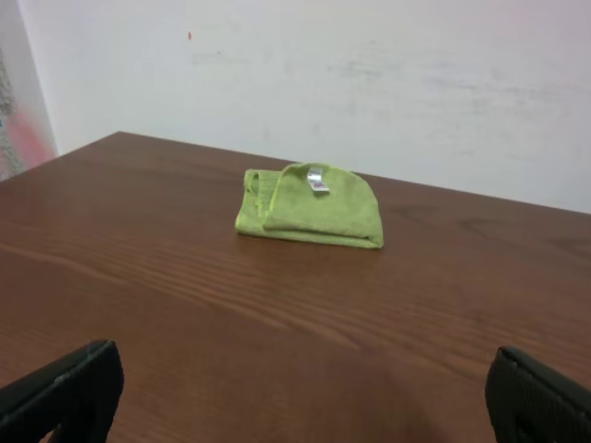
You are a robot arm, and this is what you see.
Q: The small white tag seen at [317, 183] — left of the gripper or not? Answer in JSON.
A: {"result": false}
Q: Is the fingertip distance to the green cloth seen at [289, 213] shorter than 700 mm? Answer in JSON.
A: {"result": true}
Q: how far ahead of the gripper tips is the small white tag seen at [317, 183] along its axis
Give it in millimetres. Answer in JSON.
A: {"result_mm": 391}
